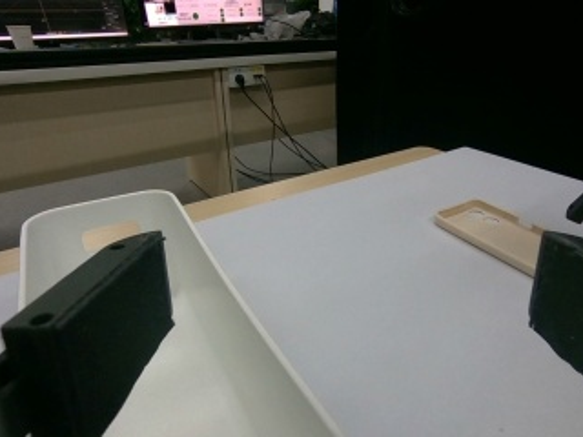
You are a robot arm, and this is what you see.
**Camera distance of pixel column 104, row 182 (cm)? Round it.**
~230 centimeters

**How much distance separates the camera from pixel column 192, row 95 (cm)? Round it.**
~161 centimeters

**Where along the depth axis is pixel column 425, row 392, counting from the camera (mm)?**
~251 millimeters

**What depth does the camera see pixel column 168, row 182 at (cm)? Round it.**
~226 centimeters

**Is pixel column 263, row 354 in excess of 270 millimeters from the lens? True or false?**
false

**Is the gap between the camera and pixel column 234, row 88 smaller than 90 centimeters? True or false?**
false

